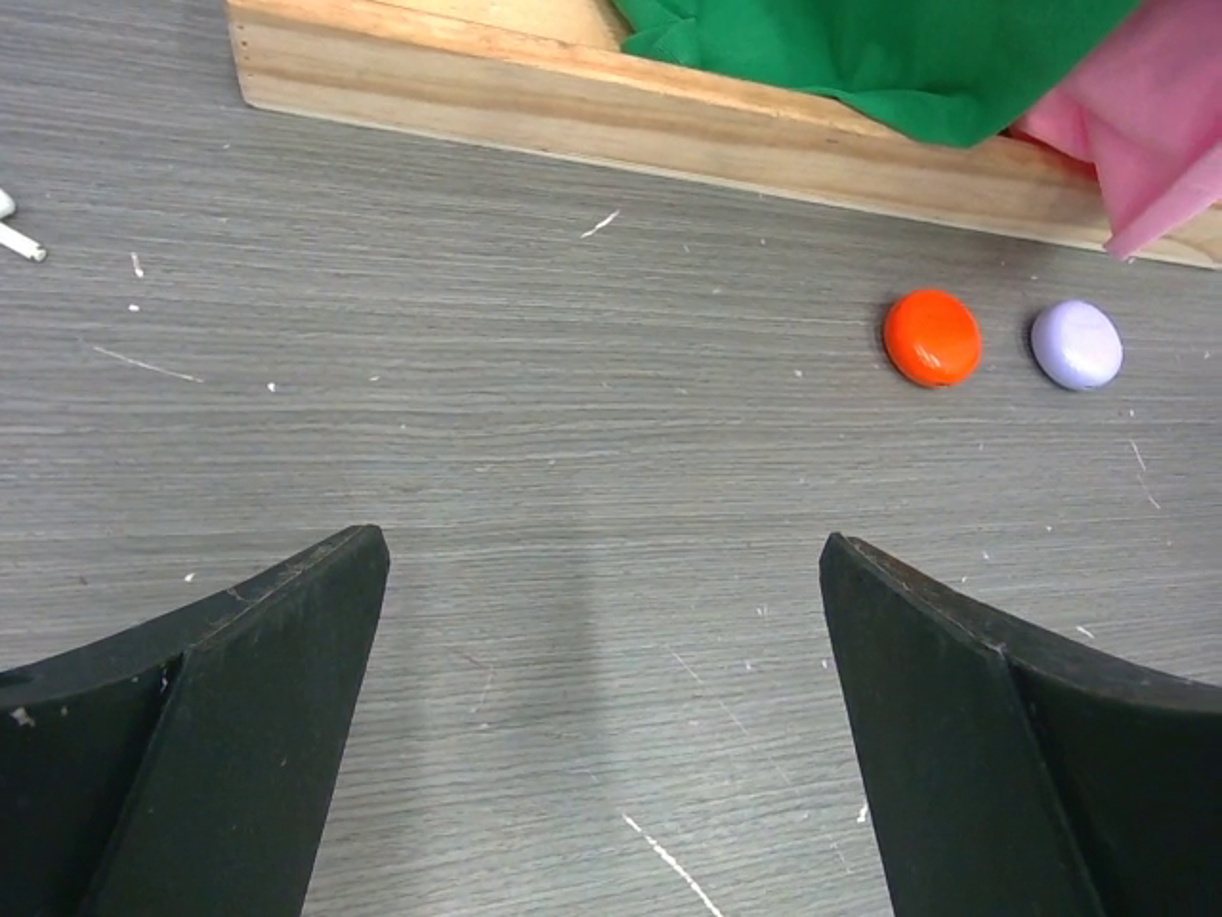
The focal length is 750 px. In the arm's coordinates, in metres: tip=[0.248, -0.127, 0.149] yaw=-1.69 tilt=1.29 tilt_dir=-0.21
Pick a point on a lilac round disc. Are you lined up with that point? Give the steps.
Lilac round disc: pixel (1075, 339)
Going straight down, the gripper lands at: (489, 642)
Offset right in the picture ≈ 0.284 m
Offset up in the picture ≈ 0.165 m
Picture right, in the arm's axes = (cos(yaw), sin(yaw)) = (cos(-1.69), sin(-1.69)) = (-0.119, -0.993)
Picture up, in the arm's axes = (-sin(yaw), cos(yaw)) = (0.993, -0.119)
Move = offset right × picture right + offset up × picture up = 0.284 × (-0.119, -0.993) + 0.165 × (0.993, -0.119) = (0.130, -0.302) m
New position = tip + move = (0.248, -0.127) + (0.130, -0.302) = (0.378, -0.429) m
Length of the move = √(0.130² + (-0.302)²) = 0.329 m
Lined up (within 0.02 m)? 0.329 ≥ 0.02, so no
